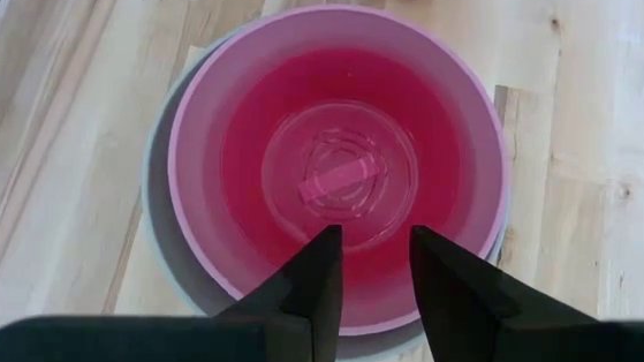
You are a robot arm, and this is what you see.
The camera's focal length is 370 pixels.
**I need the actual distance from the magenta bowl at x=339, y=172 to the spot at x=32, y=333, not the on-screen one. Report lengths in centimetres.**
19.5

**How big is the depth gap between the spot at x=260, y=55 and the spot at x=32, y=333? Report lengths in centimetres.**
14.9

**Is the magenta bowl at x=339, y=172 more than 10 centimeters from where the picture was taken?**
Yes.

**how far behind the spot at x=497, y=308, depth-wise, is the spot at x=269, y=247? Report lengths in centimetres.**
12.5

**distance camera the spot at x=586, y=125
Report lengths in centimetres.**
25.7

